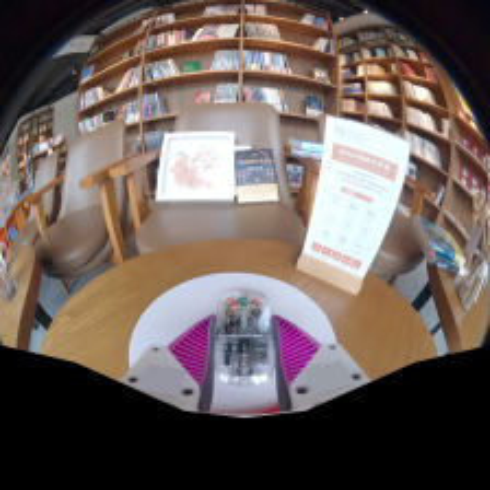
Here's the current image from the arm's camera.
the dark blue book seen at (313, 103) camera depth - 134.3 centimeters
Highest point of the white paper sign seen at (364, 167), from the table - 21.3 centimeters
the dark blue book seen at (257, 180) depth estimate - 69.2 centimeters
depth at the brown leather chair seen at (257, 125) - 69.8 centimeters
